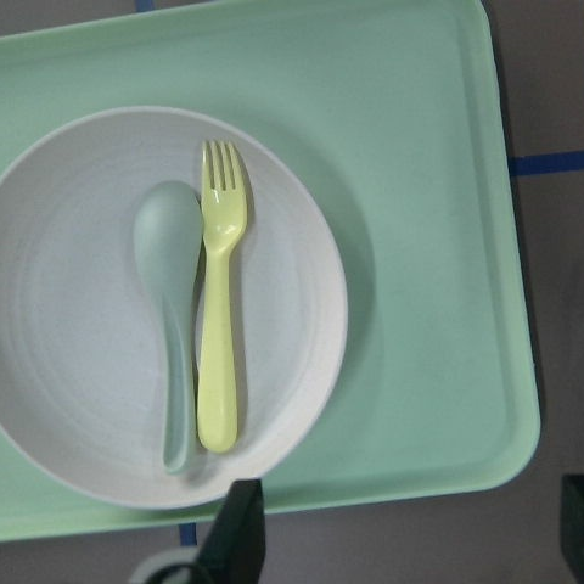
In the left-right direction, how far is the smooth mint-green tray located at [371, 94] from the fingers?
0.4 in to the left
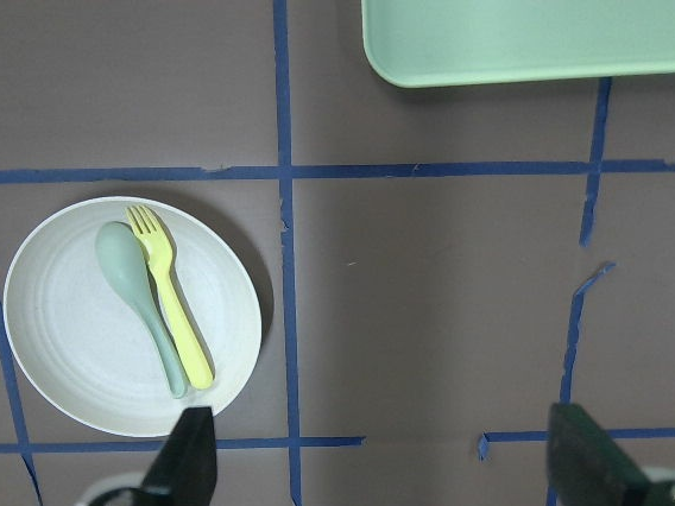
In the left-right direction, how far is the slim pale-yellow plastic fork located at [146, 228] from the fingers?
6.5 in to the left
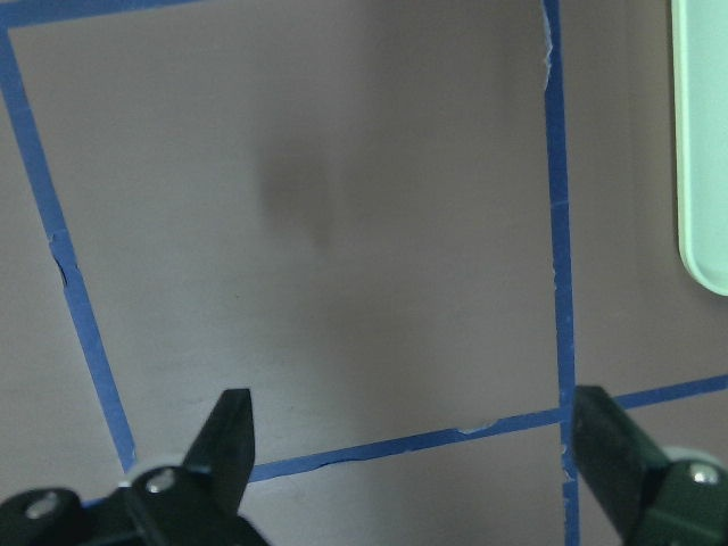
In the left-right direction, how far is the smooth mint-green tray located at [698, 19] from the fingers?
5.5 in to the right
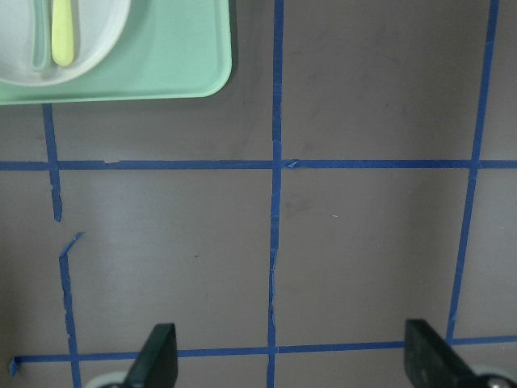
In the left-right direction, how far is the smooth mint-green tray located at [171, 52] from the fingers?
4.1 in to the left
